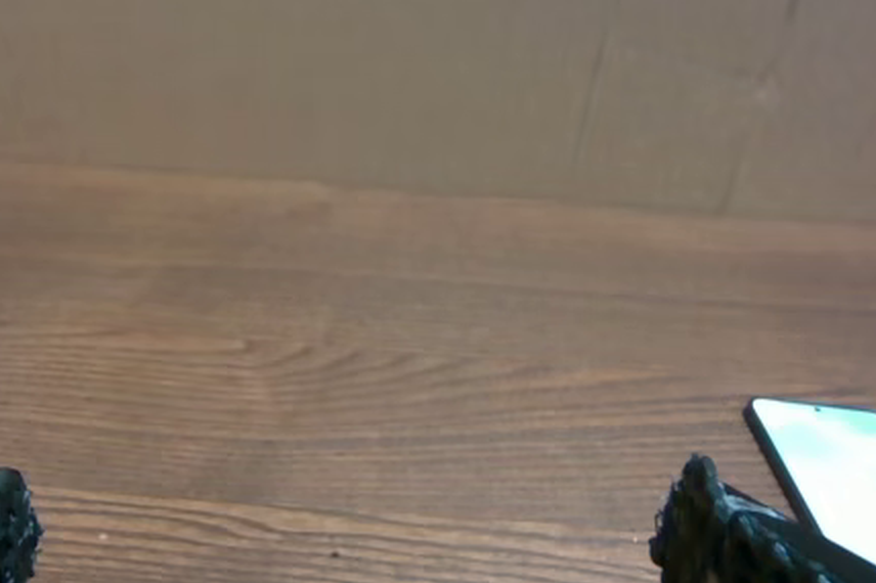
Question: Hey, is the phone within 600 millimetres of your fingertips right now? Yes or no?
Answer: yes

